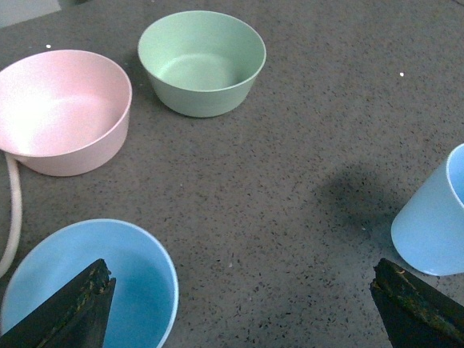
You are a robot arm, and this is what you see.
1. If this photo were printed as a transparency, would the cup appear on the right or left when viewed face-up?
right
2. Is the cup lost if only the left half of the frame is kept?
yes
